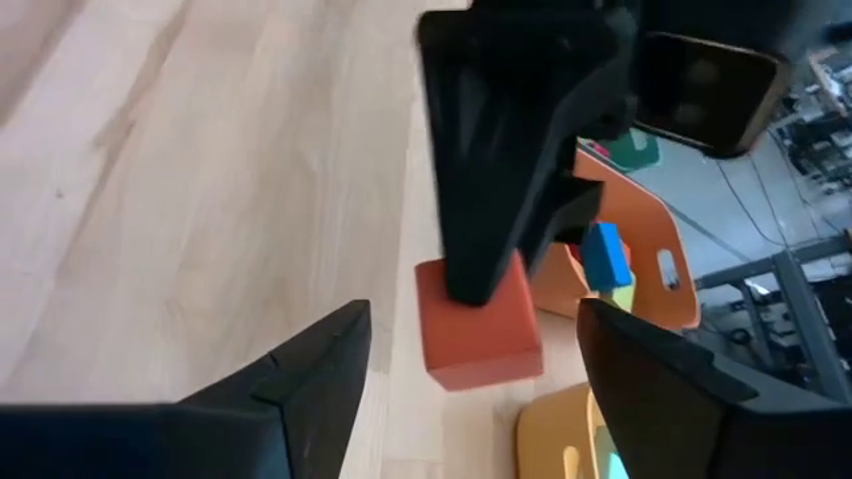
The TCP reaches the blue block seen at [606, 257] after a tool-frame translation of 6.0 inches to the right, 3.8 inches down and 10.7 inches forward.
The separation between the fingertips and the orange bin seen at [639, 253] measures 17.4 inches.
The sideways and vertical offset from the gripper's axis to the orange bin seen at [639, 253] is 9.0 inches to the right and 5.0 inches down.
